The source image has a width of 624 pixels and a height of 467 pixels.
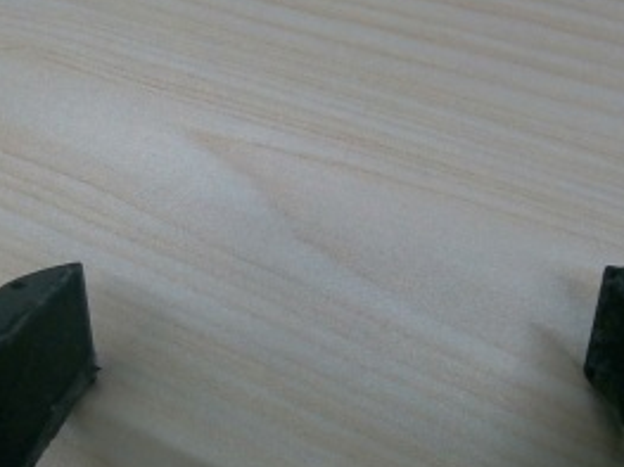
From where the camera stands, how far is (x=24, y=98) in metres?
0.13

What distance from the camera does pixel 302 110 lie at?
0.13 metres

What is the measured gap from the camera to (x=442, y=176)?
0.12m

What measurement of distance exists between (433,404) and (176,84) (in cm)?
9.7

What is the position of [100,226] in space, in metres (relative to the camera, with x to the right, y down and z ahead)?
(-0.046, -0.002, 0.110)

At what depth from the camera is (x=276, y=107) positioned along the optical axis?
0.13m

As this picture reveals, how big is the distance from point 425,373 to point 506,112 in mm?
69

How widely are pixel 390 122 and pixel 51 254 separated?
0.272ft

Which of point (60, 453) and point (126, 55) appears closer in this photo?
point (60, 453)

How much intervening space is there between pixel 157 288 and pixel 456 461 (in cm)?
6.5

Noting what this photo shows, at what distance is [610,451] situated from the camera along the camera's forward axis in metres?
0.09

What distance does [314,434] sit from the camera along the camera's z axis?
9.1cm

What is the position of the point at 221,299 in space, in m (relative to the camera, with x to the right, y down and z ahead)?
(-0.018, 0.013, 0.103)

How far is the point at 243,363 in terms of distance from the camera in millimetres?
97

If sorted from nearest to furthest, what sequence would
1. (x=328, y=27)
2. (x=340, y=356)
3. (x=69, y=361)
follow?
(x=69, y=361) < (x=340, y=356) < (x=328, y=27)

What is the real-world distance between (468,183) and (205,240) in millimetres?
60

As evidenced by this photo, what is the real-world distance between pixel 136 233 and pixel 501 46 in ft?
0.35

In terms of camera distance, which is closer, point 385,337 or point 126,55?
point 385,337

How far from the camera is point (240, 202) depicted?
114 millimetres

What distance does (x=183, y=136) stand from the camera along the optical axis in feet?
0.40

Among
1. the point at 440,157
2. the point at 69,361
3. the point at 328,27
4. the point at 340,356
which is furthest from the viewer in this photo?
the point at 328,27

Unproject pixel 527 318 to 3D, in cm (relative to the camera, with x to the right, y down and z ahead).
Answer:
(4.3, 1.7, 10.3)
